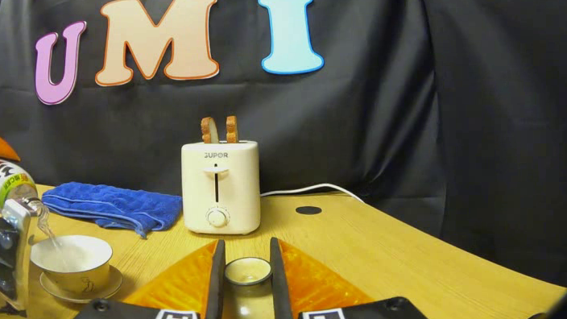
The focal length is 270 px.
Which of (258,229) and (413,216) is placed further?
(413,216)

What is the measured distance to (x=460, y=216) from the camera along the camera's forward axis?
1.763 ft

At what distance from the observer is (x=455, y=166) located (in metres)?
0.56

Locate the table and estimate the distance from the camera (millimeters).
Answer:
(394, 268), 275 millimeters

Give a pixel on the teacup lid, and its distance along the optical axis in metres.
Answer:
(247, 296), 0.113 metres

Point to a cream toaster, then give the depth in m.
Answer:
(221, 187), 0.396 m

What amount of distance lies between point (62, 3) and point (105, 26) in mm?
298

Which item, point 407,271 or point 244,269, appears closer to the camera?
point 244,269

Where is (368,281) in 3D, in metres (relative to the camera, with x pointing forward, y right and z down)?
(0.254, 0.100, 0.158)

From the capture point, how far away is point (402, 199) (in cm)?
66.7

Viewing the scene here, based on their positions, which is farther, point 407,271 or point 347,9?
point 347,9

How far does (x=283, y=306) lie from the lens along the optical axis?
0.09 m

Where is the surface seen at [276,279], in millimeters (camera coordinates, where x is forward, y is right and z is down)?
(107, -1, 63)

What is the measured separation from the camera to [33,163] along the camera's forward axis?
58.2cm

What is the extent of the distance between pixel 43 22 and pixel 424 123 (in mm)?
1335

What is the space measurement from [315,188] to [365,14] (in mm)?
583

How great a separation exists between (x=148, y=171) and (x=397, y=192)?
709 mm

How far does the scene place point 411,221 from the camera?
642 mm

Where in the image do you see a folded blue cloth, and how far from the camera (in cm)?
(113, 207), 41.8 cm

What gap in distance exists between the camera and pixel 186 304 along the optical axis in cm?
8.0

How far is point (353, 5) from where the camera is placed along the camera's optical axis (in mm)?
625
